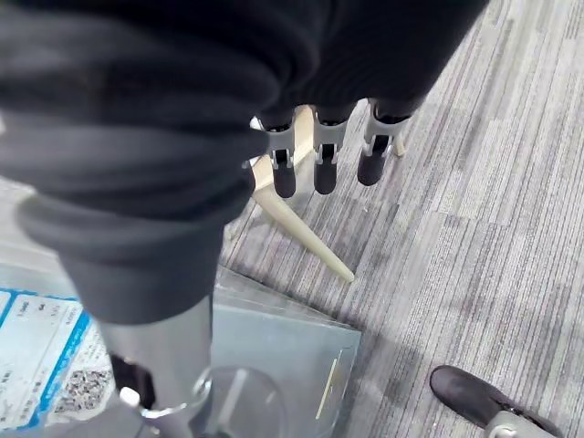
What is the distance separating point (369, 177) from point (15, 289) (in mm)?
224

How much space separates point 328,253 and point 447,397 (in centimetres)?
32.1

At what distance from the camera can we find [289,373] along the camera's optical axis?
34.9cm

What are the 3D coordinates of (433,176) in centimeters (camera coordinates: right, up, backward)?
(35.9, 13.0, -66.7)

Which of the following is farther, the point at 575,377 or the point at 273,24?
the point at 575,377

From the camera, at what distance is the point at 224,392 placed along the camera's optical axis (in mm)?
257

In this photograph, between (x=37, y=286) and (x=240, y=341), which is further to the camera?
(x=240, y=341)

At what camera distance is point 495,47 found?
71.5cm

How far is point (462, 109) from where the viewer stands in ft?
2.284

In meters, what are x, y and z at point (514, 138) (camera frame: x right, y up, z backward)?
(0.512, 0.206, -0.625)

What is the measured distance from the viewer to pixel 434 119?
28.24 inches

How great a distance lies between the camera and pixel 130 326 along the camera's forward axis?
6.4 centimetres

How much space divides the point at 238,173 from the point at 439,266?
64.1 centimetres

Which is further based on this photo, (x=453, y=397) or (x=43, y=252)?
(x=453, y=397)

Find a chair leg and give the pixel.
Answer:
[297,227]

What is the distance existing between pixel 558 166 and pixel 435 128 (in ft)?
0.833

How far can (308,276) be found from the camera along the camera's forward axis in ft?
2.340

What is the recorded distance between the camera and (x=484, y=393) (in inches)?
18.70
